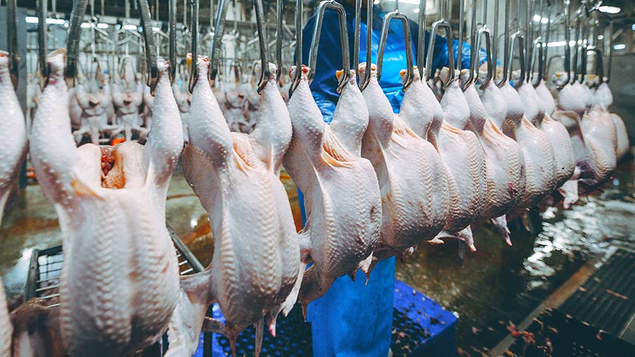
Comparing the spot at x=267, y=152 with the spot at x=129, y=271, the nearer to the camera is the spot at x=129, y=271.
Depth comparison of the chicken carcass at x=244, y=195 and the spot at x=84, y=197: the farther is the chicken carcass at x=244, y=195.
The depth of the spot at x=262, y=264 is 23.3in.
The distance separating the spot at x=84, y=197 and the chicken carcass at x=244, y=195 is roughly 7.2in.
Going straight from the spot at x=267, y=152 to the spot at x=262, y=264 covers 6.0in.
